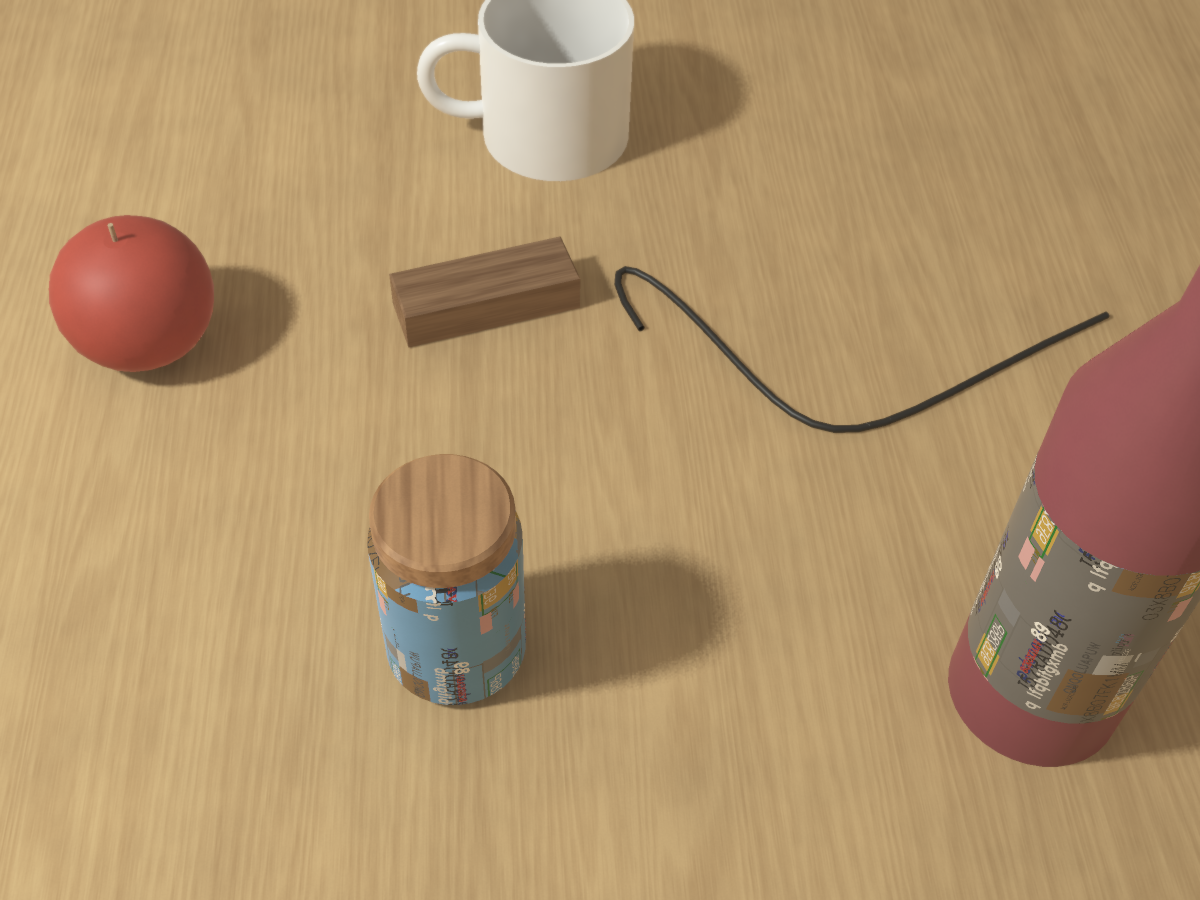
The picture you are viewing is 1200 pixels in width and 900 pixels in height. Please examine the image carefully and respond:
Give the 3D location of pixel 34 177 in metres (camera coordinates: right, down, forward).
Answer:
(-0.330, -0.159, 0.842)

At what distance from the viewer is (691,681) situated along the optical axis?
646 mm

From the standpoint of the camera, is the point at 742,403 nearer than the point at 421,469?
No

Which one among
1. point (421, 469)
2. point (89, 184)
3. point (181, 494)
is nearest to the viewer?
point (421, 469)

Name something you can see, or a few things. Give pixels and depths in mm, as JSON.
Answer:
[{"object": "block", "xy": [485, 291], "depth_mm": 759}]

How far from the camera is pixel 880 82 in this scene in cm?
91.6

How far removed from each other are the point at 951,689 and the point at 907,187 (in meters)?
0.338

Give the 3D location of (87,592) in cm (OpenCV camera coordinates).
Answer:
(-23.7, 6.6, 66.7)

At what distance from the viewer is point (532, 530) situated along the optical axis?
27.34 inches

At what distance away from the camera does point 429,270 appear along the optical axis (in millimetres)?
768

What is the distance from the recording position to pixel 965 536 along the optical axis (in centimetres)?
69.8

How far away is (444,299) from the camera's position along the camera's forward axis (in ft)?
2.476

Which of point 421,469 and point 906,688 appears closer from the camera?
point 421,469

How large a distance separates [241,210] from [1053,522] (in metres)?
0.509

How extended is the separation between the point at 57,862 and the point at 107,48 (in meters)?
0.546

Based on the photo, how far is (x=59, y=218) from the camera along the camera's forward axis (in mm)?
821

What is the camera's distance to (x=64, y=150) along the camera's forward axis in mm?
857

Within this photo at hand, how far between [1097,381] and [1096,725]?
0.177 metres
